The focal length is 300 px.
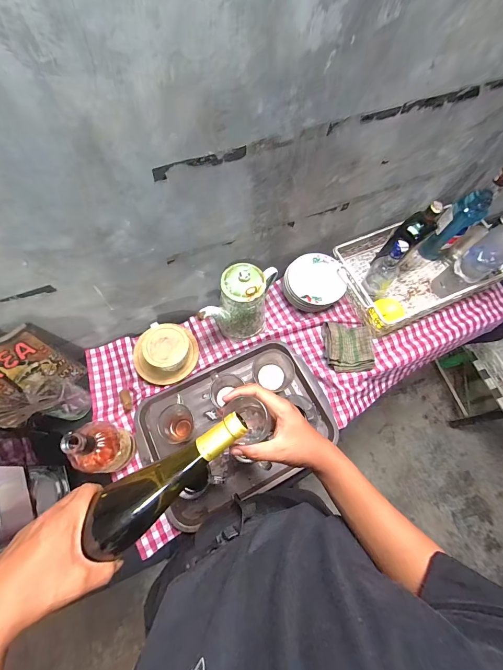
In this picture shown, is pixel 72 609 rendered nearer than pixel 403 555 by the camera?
No

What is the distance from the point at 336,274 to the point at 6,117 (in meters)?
0.66

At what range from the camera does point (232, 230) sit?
1.991 ft

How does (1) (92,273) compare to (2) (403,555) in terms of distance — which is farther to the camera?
(1) (92,273)

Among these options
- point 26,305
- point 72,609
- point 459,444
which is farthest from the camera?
point 459,444

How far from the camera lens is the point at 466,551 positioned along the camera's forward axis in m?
1.27

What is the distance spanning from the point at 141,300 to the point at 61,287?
16.4 centimetres

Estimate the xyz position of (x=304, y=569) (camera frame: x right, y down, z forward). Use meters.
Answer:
(0.051, 0.225, 0.284)

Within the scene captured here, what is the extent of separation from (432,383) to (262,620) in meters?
1.64

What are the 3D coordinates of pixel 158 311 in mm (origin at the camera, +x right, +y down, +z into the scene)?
(-236, -60, 751)

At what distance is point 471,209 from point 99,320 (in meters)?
0.92

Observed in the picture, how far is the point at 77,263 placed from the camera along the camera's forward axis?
51.6 centimetres

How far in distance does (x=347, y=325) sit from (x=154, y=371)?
0.50 m

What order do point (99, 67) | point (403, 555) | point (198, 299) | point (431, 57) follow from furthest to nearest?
1. point (198, 299)
2. point (431, 57)
3. point (403, 555)
4. point (99, 67)

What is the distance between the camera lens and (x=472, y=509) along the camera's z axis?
1356mm

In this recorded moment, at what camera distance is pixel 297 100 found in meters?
0.42

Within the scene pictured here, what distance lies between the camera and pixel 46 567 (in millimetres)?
284

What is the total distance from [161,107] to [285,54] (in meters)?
0.17

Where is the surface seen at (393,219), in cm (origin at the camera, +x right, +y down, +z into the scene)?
(40.5, -32.9, 84.8)

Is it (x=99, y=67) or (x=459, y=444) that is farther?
(x=459, y=444)

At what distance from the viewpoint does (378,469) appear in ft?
4.55

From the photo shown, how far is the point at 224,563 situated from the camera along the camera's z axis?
0.32m

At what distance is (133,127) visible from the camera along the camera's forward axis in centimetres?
36.9
